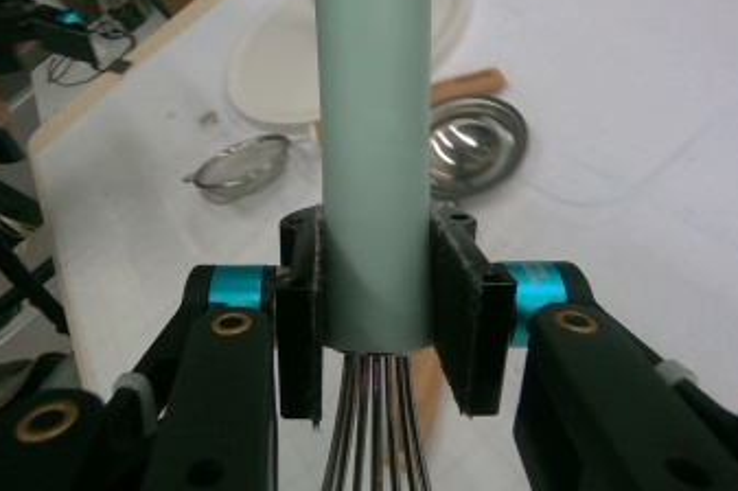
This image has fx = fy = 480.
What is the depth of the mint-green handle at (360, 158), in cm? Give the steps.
Physical size ≈ 2.0 cm
Edges: (325, 158), (425, 158)
Size in the image = 425 − 325 = 100 px
Depth = focal length × physical size / size in the image = 480 × 2.0 / 100 = 9.6 cm
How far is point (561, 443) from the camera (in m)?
0.064
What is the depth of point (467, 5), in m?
0.332
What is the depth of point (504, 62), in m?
0.299
